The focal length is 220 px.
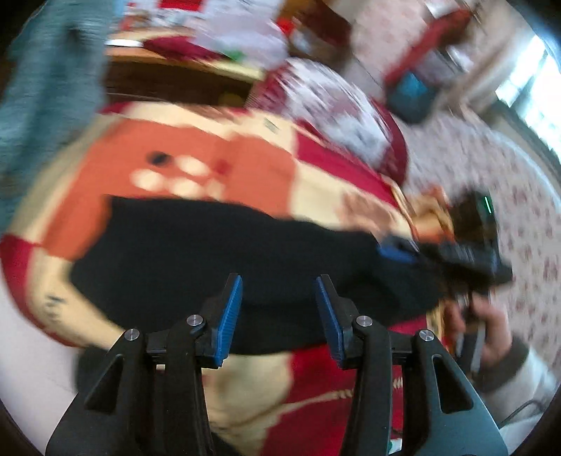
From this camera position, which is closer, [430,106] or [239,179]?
[239,179]

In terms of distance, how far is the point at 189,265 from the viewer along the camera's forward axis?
0.17 meters

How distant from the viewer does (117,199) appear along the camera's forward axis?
7.33 inches

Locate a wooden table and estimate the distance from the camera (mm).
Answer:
(182, 70), 518 mm

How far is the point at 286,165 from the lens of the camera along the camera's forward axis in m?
0.32

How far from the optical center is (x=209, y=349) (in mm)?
65

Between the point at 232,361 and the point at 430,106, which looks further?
the point at 430,106

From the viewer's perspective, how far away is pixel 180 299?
157mm

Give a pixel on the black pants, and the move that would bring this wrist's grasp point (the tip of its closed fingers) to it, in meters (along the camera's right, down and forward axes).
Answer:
[217, 253], offset (-0.054, -0.014, 0.058)

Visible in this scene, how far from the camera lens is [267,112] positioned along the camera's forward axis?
0.46 metres

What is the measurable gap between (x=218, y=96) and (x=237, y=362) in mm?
755

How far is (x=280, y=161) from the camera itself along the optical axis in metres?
0.32

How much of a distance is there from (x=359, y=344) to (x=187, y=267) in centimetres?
15.1

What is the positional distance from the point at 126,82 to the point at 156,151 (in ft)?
2.10

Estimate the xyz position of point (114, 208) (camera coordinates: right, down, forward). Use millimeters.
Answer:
(-170, -22, 177)

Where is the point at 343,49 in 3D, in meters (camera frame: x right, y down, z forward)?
(0.460, -1.264, 1.067)

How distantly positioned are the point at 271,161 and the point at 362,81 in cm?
142.3

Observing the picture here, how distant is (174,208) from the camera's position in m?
0.19

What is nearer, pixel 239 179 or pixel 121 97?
pixel 239 179
